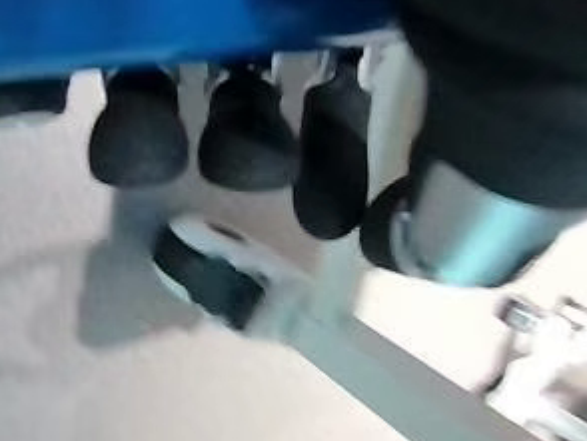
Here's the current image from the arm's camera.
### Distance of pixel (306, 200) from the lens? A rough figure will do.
The camera is separated from pixel (306, 200) by 0.16 m.

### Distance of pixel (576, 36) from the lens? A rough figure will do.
The camera is separated from pixel (576, 36) by 0.06 m.

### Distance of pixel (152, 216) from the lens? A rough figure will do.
The camera is separated from pixel (152, 216) by 0.56 m.

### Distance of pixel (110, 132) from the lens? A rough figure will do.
The camera is separated from pixel (110, 132) by 0.13 m.

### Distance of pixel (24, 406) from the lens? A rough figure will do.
The camera is separated from pixel (24, 406) by 0.54 m.

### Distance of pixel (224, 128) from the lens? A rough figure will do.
The camera is separated from pixel (224, 128) by 0.15 m.

